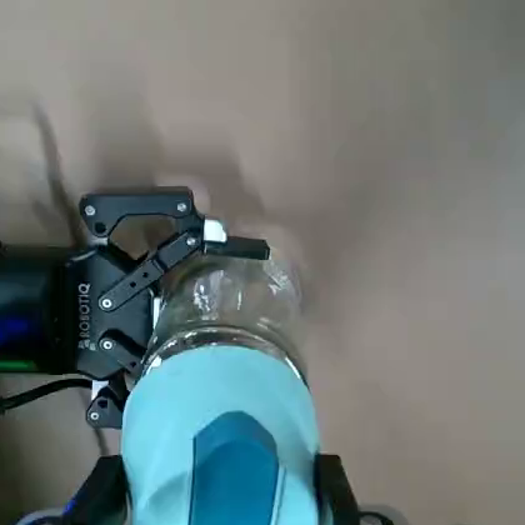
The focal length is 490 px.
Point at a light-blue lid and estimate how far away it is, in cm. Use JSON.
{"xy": [224, 464], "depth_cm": 11.6}
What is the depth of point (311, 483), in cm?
12.9
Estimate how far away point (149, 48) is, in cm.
28.3
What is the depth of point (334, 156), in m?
0.30
